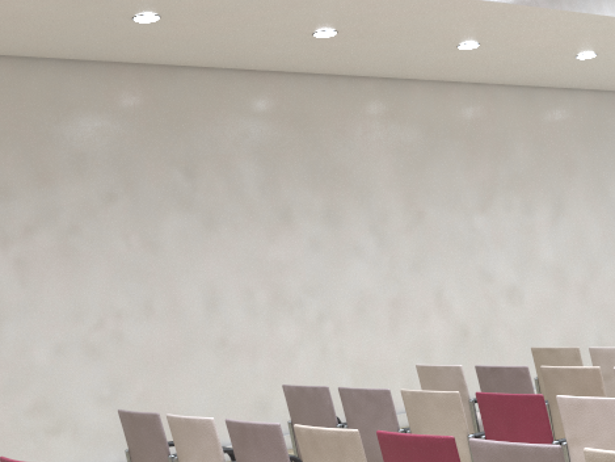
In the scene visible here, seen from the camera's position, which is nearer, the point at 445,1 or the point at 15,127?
the point at 445,1

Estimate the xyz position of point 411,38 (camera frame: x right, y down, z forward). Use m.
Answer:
(0.87, -1.62, 9.92)

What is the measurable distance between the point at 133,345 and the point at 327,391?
3041 mm

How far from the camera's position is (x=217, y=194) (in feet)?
34.2

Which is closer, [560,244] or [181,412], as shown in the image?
[181,412]

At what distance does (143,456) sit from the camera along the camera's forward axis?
6545mm

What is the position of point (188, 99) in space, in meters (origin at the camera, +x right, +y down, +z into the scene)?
(-1.06, -1.17, 10.31)

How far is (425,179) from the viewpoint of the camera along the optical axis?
12.1m

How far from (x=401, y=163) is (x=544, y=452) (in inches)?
307

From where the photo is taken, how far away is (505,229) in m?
12.9

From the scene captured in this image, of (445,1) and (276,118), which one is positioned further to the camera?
(276,118)

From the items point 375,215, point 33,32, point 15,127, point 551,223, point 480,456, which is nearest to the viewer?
point 480,456

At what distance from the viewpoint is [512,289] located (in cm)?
1286

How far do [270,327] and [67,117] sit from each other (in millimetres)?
2712

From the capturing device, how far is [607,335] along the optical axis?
13876 millimetres

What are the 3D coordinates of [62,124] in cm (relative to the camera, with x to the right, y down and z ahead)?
(-201, -88, 949)

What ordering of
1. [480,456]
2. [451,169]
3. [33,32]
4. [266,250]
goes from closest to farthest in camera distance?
1. [480,456]
2. [33,32]
3. [266,250]
4. [451,169]

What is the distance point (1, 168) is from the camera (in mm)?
9111

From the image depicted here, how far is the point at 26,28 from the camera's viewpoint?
27.2ft

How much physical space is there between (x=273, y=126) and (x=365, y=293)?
1906mm

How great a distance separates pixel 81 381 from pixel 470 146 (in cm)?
526

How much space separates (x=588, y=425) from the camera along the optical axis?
18.6 feet

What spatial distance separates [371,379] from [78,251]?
3438 mm
